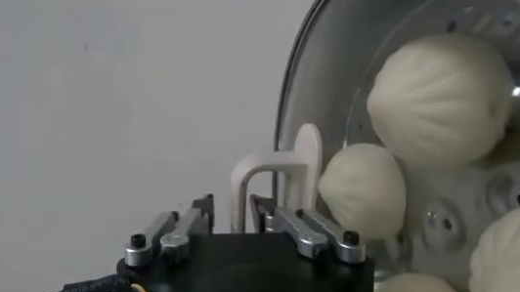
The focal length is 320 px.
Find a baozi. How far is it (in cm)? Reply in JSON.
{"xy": [440, 99], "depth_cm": 15.6}
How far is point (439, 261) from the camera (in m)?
0.203
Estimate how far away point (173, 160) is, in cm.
46.4
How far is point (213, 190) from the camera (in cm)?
47.4
